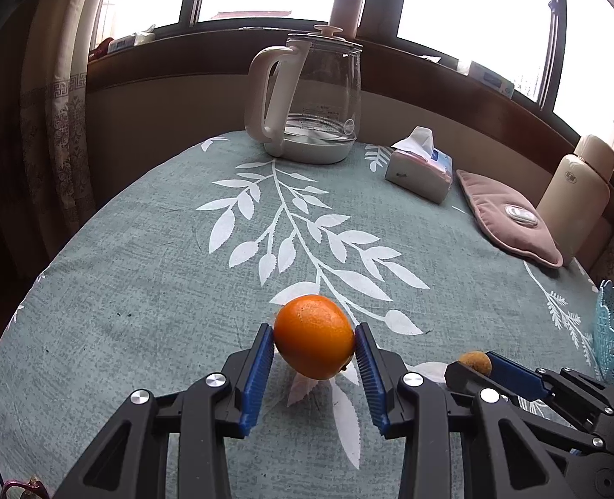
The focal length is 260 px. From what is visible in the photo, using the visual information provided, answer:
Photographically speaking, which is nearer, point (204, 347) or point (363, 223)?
point (204, 347)

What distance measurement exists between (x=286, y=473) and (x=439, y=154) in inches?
16.88

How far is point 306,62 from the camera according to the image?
27.6 centimetres

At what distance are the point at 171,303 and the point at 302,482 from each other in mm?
125

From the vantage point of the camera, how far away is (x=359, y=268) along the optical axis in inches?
7.90

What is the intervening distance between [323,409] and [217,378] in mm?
67

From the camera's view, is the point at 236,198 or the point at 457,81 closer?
the point at 236,198

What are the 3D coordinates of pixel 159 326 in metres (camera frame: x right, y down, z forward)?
(-0.087, 0.044, 0.132)

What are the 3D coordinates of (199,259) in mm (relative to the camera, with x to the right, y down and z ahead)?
(-77, 7, 176)

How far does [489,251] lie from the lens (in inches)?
9.94

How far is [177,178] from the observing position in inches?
9.70

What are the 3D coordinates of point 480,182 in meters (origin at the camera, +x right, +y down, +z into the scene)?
(0.297, -0.120, 0.368)

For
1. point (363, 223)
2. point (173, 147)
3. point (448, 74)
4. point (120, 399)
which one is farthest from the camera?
point (173, 147)

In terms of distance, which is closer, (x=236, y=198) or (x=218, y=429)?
(x=218, y=429)

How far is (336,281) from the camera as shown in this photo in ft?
0.614

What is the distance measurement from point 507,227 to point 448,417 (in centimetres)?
31.8

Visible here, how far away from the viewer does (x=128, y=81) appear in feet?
1.562

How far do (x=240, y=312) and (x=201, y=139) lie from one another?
0.553m

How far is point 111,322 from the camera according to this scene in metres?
0.122

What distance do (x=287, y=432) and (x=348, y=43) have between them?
0.398 metres

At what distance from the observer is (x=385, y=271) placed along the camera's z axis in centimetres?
20.3

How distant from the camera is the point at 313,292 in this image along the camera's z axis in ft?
0.577

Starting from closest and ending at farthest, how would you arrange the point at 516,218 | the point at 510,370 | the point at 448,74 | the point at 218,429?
the point at 218,429 < the point at 510,370 < the point at 516,218 < the point at 448,74
